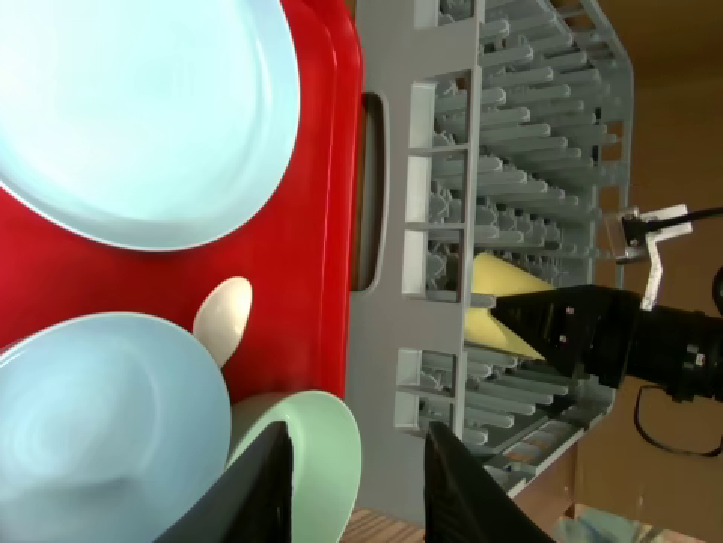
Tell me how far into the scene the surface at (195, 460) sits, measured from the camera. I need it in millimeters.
The camera is 242 mm from the surface at (195, 460).
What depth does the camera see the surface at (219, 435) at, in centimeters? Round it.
Estimated at 24 cm.
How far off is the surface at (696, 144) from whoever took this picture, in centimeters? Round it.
I'd say 79 cm.
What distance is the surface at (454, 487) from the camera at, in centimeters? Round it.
The depth is 7 cm.
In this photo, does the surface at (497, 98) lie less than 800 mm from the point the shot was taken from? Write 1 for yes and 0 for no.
1
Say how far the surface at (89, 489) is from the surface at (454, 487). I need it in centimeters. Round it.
Straight line: 23 cm.
